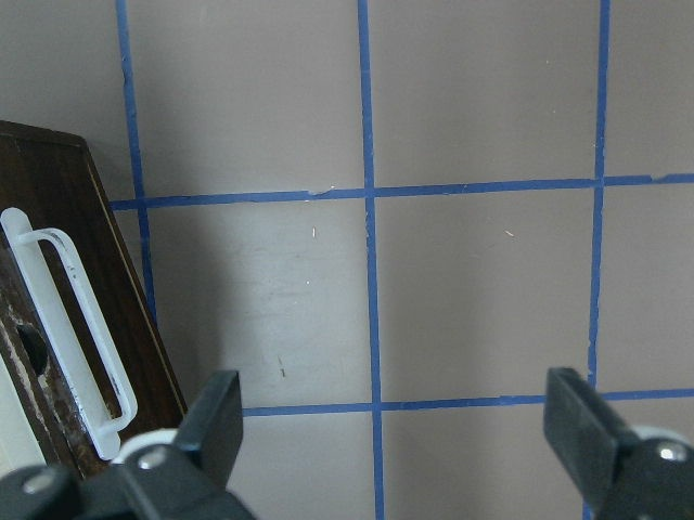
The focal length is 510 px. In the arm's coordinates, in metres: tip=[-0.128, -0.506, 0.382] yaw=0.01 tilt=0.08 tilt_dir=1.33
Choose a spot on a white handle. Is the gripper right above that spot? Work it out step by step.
White handle: pixel (102, 428)
Spot straight below the gripper: (368, 248)
Gap right in the image ≈ -0.206 m
Gap up in the image ≈ -0.116 m
Image right, in the arm's axes = (cos(yaw), sin(yaw)) = (cos(0.01), sin(0.01)) = (1.000, 0.010)
Image up, in the arm's axes = (-sin(yaw), cos(yaw)) = (-0.010, 1.000)
Move = gap right * image right + gap up * image up = -0.206 * (1.000, 0.010) + (-0.116) * (-0.010, 1.000) = (-0.205, -0.118) m
Goal = tip + move = (-0.128, -0.506) + (-0.205, -0.118) = (-0.333, -0.624) m
Length of the move = sqrt((-0.205)^2 + (-0.118)^2) = 0.237 m
Lined up (within 0.02 m)? 0.237 >= 0.02, so no
